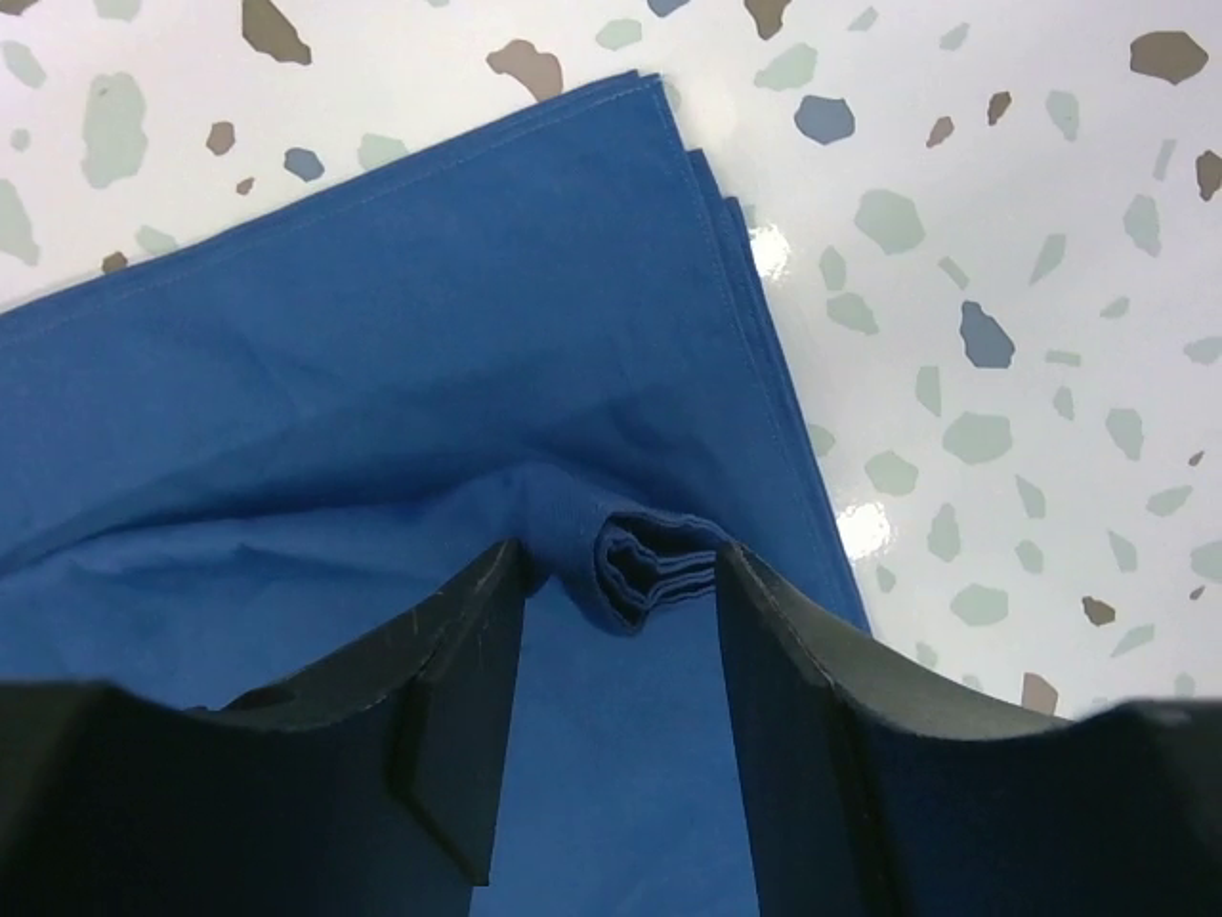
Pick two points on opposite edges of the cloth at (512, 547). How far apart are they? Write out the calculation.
Physical span ≈ 20.6 cm
Edges: (95, 676), (812, 455)
Span in pixels = √((812 - 95)² + (676 - 455)²) = 750 px
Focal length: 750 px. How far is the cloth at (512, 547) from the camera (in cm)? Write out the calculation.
Depth = focal length × physical span / span in pixels = 750 × 20.6 / 750 = 20.6 cm
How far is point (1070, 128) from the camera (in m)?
0.20
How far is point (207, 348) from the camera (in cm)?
19.4
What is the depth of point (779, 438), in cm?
20.7
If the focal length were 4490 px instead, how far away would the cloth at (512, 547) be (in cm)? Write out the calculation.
Depth = focal length × physical span / span in pixels = 4490 × 20.6 / 750 = 123.3 cm
